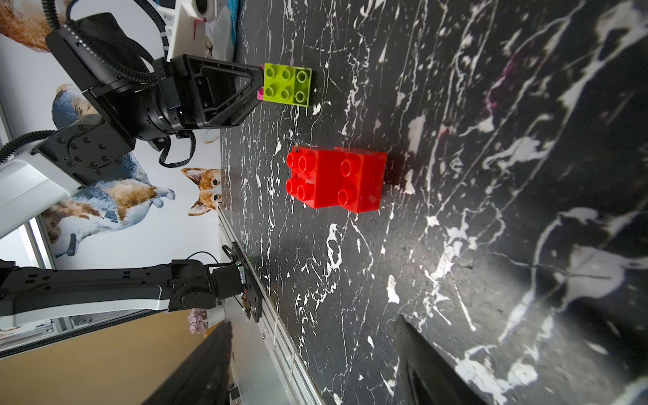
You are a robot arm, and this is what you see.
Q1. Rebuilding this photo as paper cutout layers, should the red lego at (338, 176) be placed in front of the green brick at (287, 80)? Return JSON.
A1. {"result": "yes"}

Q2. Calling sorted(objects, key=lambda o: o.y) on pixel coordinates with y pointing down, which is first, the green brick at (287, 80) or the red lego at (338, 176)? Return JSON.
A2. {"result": "the green brick"}

